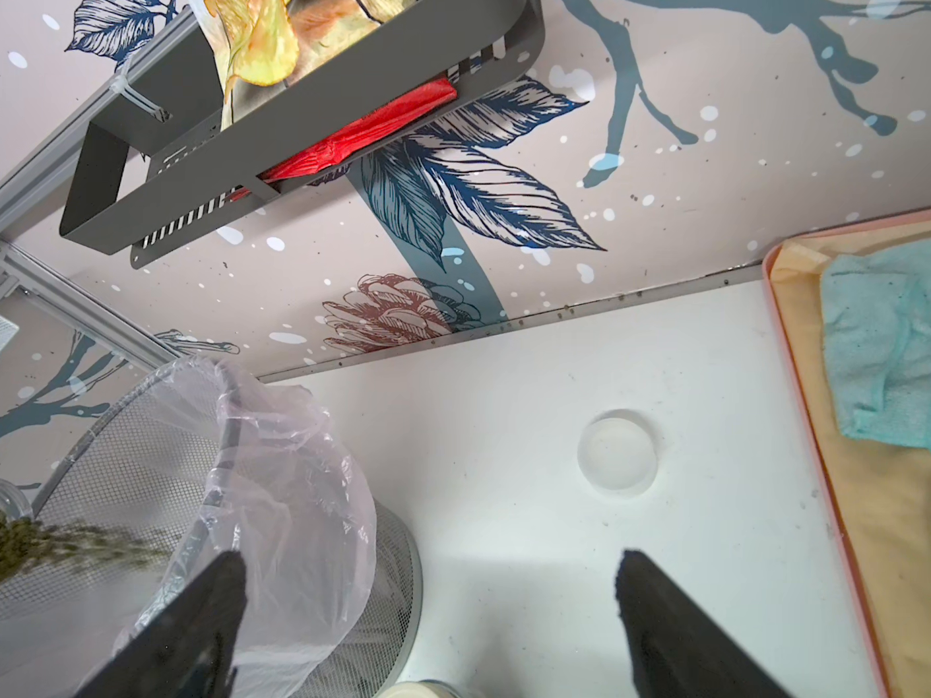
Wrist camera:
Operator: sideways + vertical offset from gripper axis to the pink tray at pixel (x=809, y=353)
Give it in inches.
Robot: 12.6 to the right, 4.0 down
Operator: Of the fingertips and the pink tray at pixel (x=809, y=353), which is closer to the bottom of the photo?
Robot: the fingertips
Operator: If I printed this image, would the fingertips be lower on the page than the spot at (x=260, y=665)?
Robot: no
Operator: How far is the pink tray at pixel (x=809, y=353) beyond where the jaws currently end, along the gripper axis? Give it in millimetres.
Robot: 263
